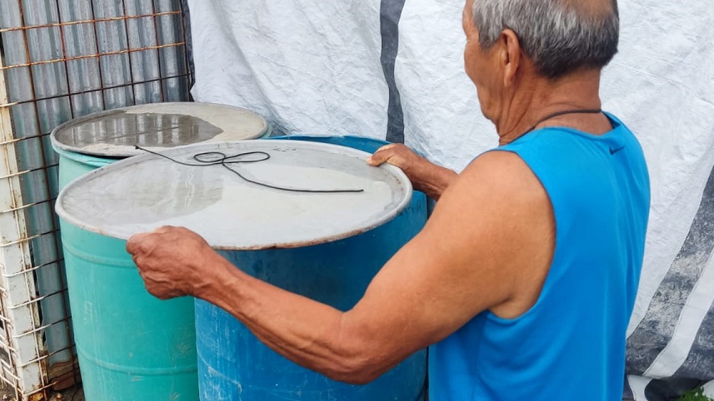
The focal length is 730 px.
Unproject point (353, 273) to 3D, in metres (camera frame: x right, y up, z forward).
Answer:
(-0.01, -0.19, 1.95)

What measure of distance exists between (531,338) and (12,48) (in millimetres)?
2163

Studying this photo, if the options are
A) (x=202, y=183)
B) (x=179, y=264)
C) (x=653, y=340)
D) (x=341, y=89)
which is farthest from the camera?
(x=341, y=89)

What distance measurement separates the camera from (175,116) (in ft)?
8.97

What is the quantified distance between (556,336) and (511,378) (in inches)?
4.5

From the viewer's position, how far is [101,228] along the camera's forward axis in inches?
55.5

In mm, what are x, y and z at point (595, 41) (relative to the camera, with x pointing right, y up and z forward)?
(372, 249, 1131)

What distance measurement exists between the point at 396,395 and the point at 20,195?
1.56 metres

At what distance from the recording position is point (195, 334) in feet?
8.03

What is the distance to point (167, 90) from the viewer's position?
3.09 m

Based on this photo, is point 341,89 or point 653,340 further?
point 341,89

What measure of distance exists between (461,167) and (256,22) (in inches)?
40.5

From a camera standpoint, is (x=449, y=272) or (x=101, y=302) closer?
(x=449, y=272)

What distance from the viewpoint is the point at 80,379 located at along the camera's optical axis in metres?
3.11

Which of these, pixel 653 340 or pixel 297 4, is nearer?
pixel 653 340

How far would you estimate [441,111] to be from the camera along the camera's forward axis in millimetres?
2238

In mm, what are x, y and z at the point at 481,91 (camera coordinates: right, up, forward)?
(219, 192, 1273)

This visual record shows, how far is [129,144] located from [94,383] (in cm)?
89

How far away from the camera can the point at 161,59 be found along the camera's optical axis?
9.94ft

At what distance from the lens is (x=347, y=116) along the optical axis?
2616 millimetres

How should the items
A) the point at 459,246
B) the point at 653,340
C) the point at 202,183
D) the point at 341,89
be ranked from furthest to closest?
the point at 341,89 → the point at 653,340 → the point at 202,183 → the point at 459,246

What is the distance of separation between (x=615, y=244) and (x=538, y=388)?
0.28 m

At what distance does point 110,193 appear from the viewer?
1.69 m
